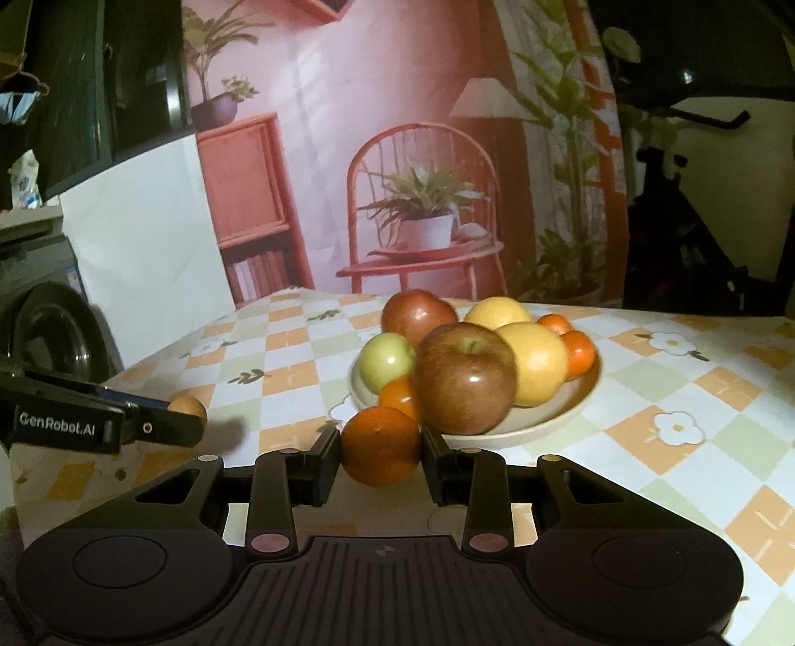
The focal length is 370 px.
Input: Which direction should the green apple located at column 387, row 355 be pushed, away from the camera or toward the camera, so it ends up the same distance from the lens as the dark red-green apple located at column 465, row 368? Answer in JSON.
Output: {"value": "toward the camera"}
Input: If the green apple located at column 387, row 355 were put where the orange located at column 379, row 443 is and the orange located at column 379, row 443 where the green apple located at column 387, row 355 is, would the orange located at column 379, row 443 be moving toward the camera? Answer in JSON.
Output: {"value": "no"}
